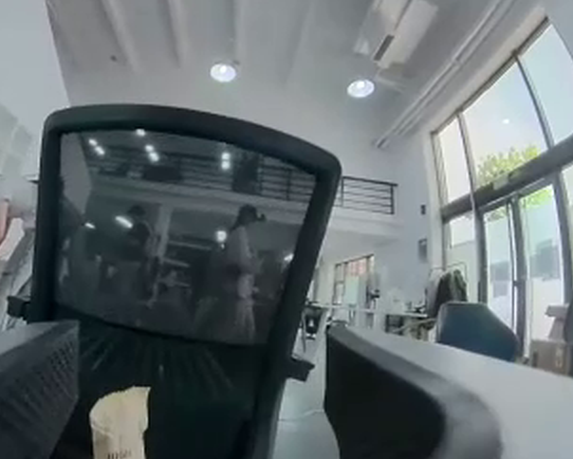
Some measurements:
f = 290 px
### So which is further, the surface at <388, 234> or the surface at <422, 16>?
The surface at <388, 234>

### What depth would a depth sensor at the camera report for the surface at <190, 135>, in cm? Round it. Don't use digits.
Thirty-six centimetres

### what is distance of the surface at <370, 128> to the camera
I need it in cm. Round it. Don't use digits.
Six hundred fifty-five centimetres

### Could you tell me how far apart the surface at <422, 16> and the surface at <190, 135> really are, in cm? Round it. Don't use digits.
Five hundred thirty-five centimetres

